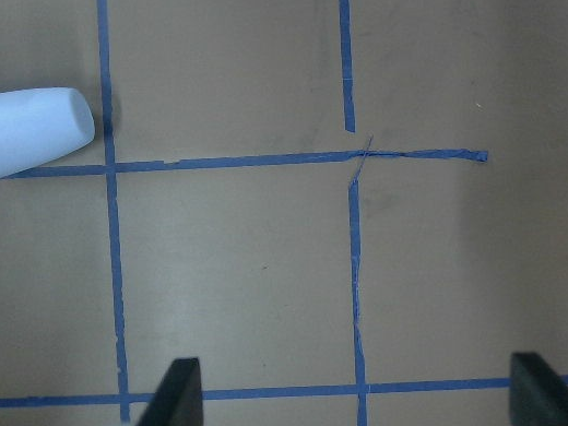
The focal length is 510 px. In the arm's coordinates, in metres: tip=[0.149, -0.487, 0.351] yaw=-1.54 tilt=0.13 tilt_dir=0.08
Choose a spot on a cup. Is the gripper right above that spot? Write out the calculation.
Cup: pixel (24, 133)
Where the gripper would land: (332, 250)
Error right in the image ≈ -0.273 m
Error up in the image ≈ 0.117 m
Image right, in the arm's axes = (cos(yaw), sin(yaw)) = (cos(-1.54), sin(-1.54)) = (0.031, -1.000)
Image up, in the arm's axes = (-sin(yaw), cos(yaw)) = (1.000, 0.031)
Move = error right × image right + error up × image up = -0.273 × (0.031, -1.000) + 0.117 × (1.000, 0.031) = (0.109, 0.277) m
Target = tip + move = (0.149, -0.487) + (0.109, 0.277) = (0.258, -0.210) m
Length of the move = √(0.109² + 0.277²) = 0.298 m
Lined up (within 0.02 m)? 0.298 ≥ 0.02, so no
